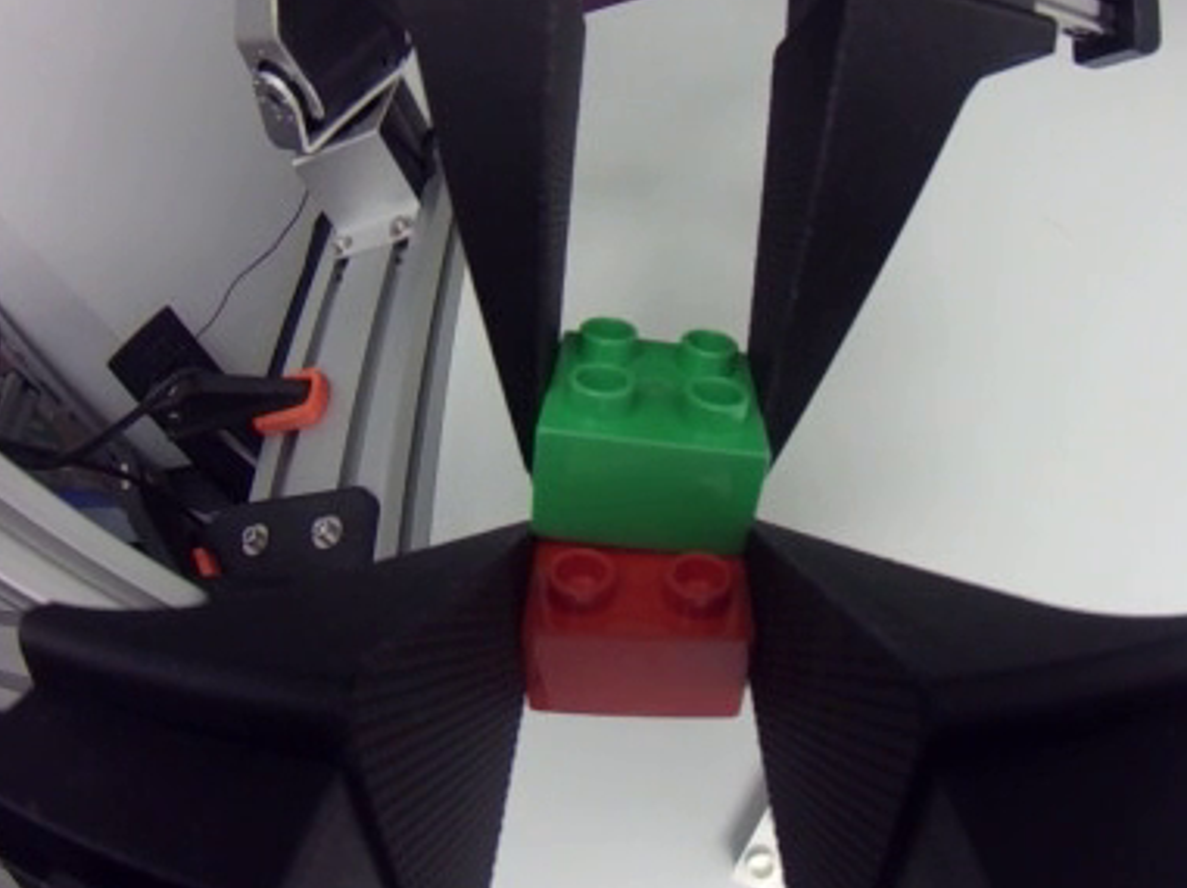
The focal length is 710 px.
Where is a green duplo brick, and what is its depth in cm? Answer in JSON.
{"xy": [652, 462], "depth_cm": 9.3}
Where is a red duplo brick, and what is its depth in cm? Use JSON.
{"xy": [637, 618], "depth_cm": 9.3}
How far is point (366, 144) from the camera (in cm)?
34.4
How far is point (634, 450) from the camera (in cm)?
9.3
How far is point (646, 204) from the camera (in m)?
0.391
